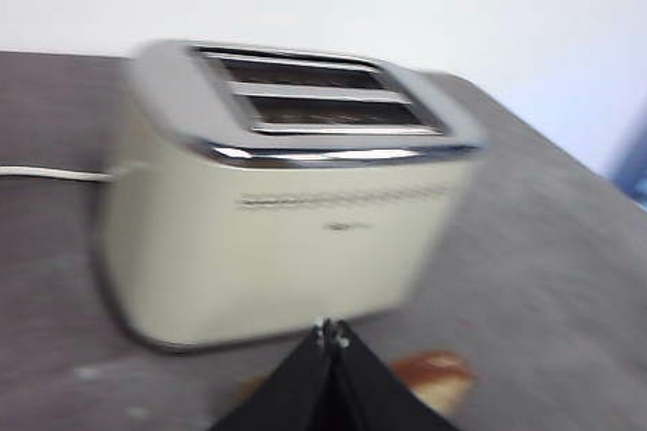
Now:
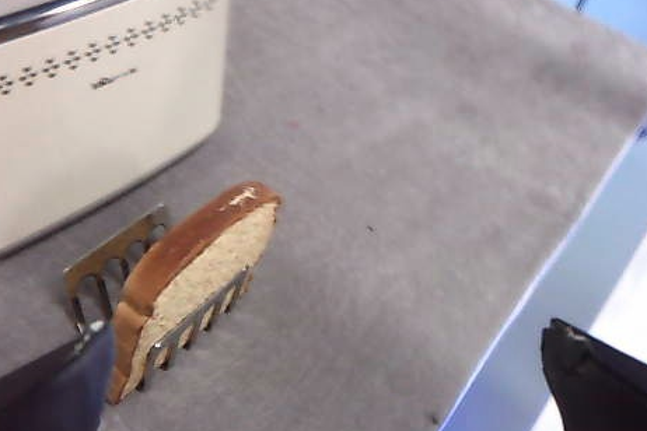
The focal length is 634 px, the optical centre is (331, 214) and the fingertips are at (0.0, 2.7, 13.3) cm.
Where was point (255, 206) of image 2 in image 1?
[454, 378]
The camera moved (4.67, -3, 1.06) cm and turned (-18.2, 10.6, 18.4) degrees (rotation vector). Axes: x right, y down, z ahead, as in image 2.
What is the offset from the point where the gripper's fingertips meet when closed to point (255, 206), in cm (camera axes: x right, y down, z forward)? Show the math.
Match in image 1: (454, 378)
Lens distortion: small
With the camera's turn undone = (454, 378) rotated by (18.2, -10.6, -18.4) degrees = (347, 148)
Shift in x = 347 - 255 = 92 px
Pixels from centre = 347 - 331 = 16 px
Depth = (focal length × move right - pixels from centre × move ahead) / shift = (634 × 4.67 - 16 × 1.06) / 92 = (2960.78 - 16.96) / 92 = 2943.82 / 92 = 32.0 cm
Right of the camera = (x - centre x) × depth / focal length = (255 - 331) × 32.0 / 634 = -3.8 cm
Down from the camera = (y - centre y) × depth / focal length = (206 - 214) × 32.0 / 634 = -0.4 cm
From the fingertips = (right, down, depth) - fingertips = (-3.8, -0.4, 32.0) - (0.0, 2.7, 13.3) = (-3.8, -3.1, 18.7) cm
Between the fingers? no
